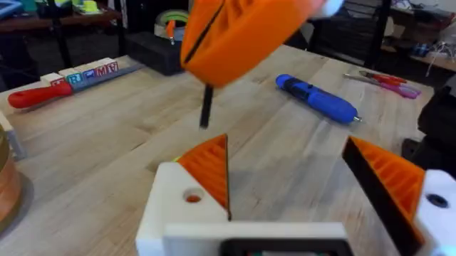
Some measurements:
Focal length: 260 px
Estimate the actual length of the blue screwdriver.
22 centimetres.
How wide is the blue screwdriver where the fingers would close on it?
4 centimetres.
Need depth of the blue screwdriver from the camera.
56 centimetres.
